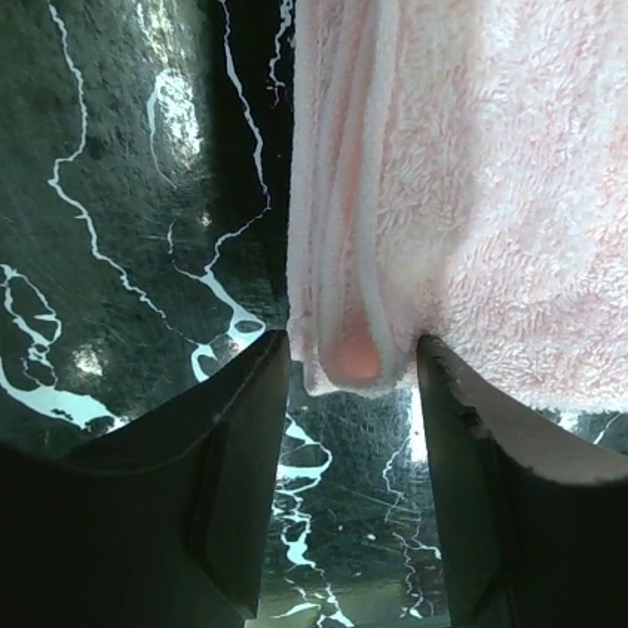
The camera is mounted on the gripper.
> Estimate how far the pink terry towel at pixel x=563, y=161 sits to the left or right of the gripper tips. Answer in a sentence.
It's 45 mm to the right.
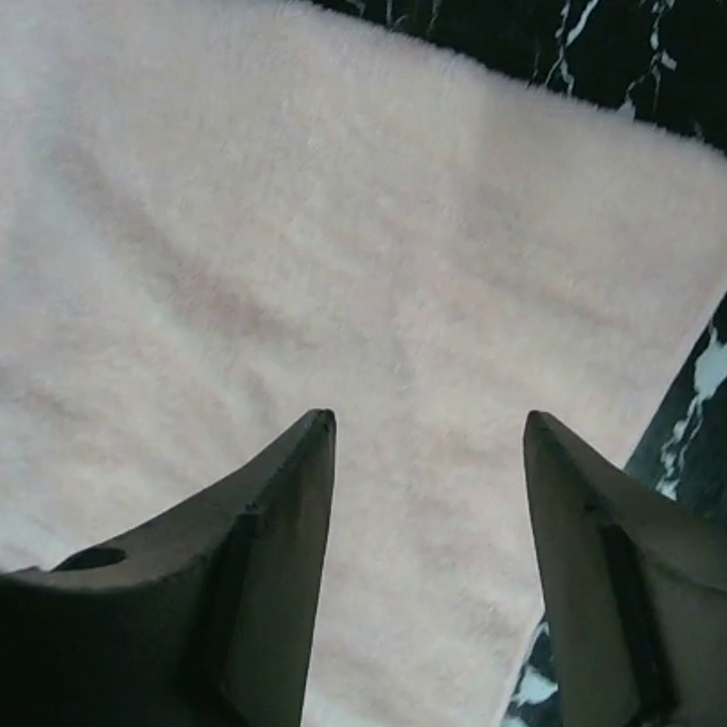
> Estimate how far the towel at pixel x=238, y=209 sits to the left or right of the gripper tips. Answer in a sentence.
It's 73 mm to the left.
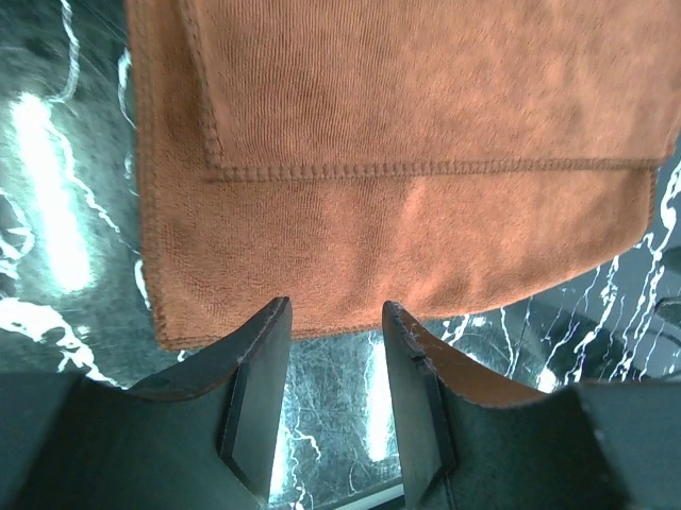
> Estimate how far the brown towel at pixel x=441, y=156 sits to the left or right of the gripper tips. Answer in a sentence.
It's 47 mm to the right.
